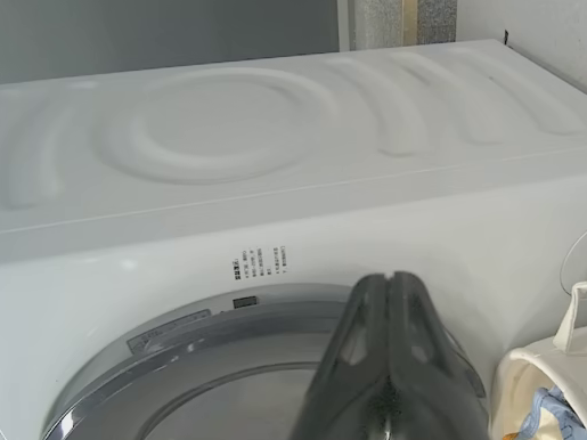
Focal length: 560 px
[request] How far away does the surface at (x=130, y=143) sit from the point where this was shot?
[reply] Around 580 mm.
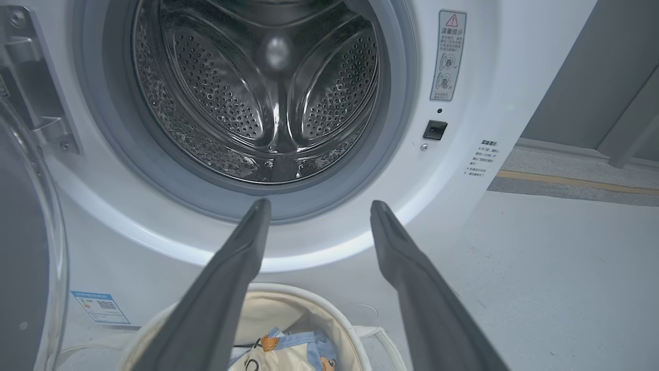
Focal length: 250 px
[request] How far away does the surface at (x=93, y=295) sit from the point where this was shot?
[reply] Around 398 mm.
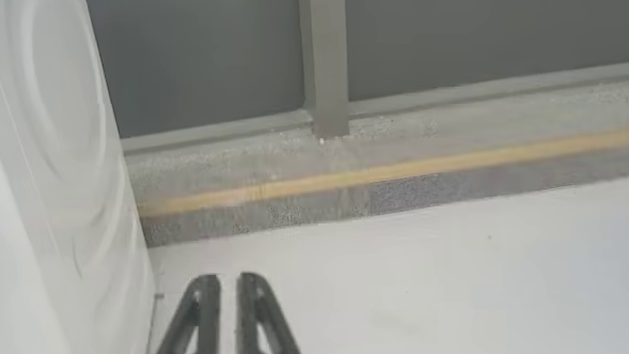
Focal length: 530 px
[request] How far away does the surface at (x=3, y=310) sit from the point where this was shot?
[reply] Around 461 mm.
